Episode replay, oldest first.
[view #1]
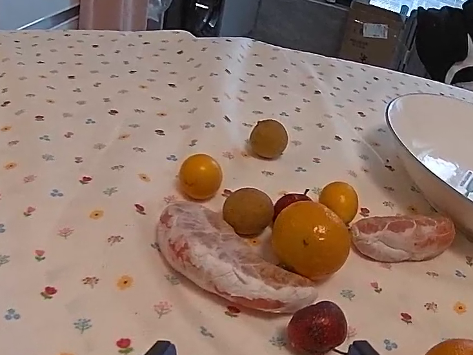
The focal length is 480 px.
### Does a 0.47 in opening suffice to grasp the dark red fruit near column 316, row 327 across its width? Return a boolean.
false

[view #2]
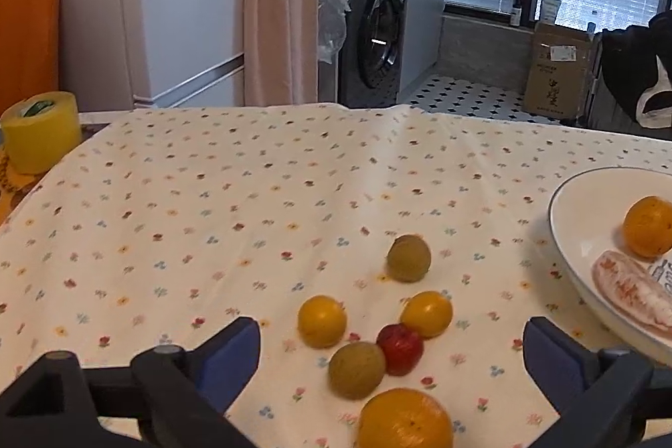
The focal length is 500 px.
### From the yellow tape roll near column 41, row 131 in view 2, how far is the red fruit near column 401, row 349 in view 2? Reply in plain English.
My estimate is 14.0 in.

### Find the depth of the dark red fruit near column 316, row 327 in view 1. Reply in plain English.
About 7.6 in from the camera.

